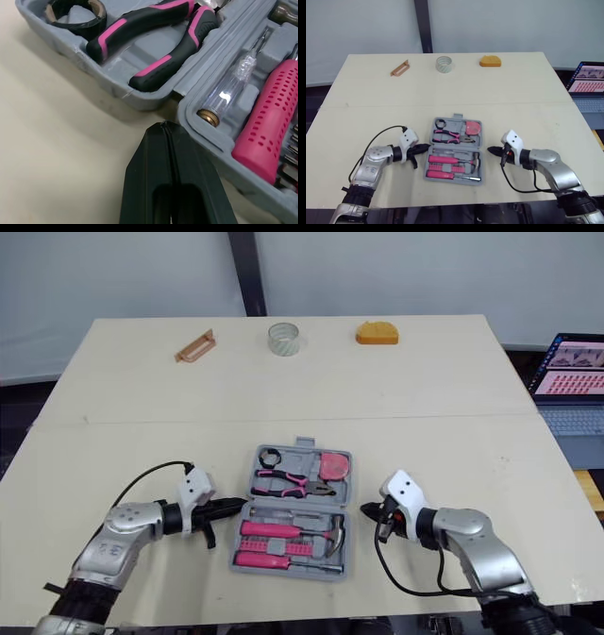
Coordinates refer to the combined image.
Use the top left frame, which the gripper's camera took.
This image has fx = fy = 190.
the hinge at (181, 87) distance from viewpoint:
9.9 cm.
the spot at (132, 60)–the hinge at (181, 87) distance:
4.2 cm.
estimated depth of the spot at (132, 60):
12.3 cm.
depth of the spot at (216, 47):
11.9 cm.
